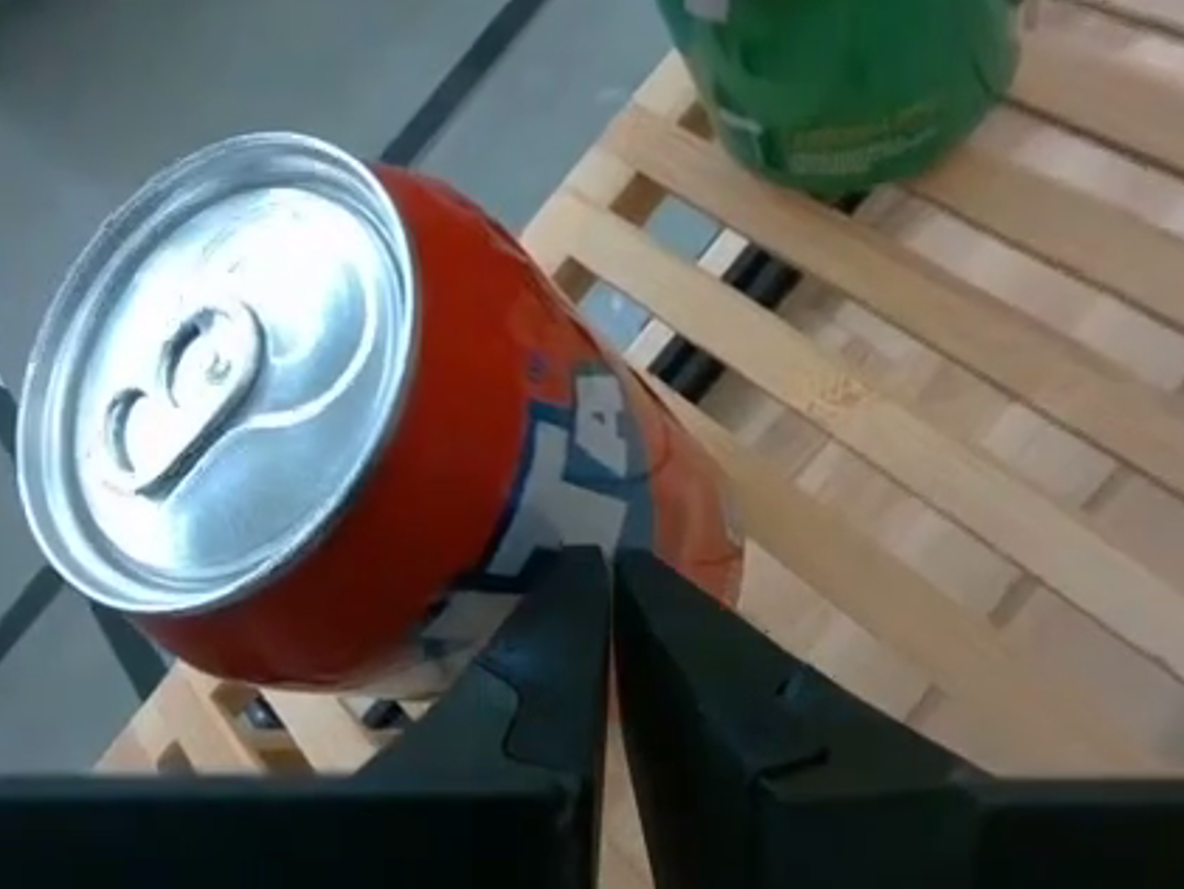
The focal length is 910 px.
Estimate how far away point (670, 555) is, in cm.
13.4
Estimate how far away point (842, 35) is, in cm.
14.8
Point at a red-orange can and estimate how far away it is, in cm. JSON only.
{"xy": [338, 420], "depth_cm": 9.6}
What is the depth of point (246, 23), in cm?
193.4
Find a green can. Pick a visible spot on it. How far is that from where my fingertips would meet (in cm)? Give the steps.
Where the fingertips would meet: pixel (610, 587), depth ≈ 11.0 cm
Green can: pixel (839, 12), depth ≈ 14.3 cm
Ahead = object depth - fingertip depth = 14.3 - 11.0 = 3.3 cm
Right of the fingertips ≈ 4.0 cm
Down from the fingertips ≈ -8.5 cm
Straight-line distance = √(ahead² + right² + down²) = √(3.3² + 4.0² + (-8.5)²) = 10.0 cm
